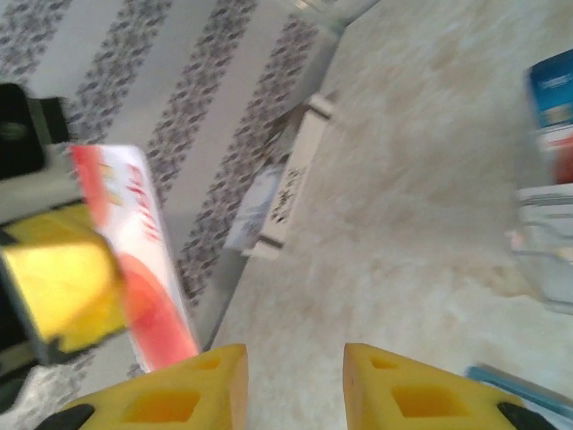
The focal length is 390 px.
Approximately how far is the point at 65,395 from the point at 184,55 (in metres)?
0.620

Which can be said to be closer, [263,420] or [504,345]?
[504,345]

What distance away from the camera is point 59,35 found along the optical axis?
0.643 meters

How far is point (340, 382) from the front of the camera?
1.155ft

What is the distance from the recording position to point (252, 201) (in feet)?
2.260

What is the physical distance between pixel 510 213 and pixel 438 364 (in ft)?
0.382

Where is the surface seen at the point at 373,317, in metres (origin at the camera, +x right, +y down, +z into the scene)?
(0.078, 0.092, 0.350)

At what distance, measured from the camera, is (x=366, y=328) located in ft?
1.156

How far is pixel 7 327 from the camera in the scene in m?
0.172

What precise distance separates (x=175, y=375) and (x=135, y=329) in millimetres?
61

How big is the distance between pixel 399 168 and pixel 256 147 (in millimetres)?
418

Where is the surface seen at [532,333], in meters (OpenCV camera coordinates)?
(0.142, 0.069, 0.223)

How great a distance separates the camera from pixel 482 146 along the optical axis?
318 mm

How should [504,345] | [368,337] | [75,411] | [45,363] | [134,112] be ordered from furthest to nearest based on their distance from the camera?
[134,112], [368,337], [504,345], [45,363], [75,411]

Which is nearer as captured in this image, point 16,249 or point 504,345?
point 16,249

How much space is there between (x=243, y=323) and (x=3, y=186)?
0.461m

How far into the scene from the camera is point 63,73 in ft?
2.124

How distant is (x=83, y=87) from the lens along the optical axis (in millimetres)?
659

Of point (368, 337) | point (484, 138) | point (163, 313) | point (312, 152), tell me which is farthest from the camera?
point (312, 152)

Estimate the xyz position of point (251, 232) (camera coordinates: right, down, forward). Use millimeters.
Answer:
(-55, 28, 622)

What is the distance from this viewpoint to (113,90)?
67.7 centimetres

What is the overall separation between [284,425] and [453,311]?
226mm

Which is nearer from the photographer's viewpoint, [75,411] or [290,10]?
[75,411]
